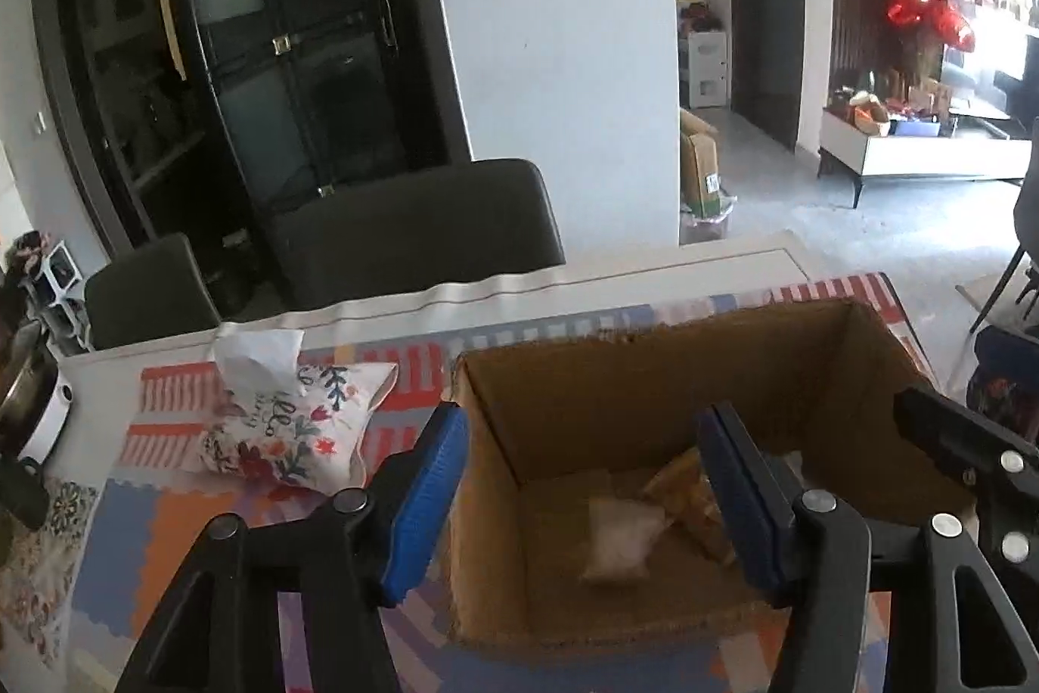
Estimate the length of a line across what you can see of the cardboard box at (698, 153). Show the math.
True span: about 32.6 cm
Opposite edges: (695, 115), (703, 217)
Apparent span = sqrt((703 - 695)^2 + (217 - 115)^2) = 102 px
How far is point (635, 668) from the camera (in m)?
0.214
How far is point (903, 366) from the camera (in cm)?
20.0
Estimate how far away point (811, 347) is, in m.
0.253
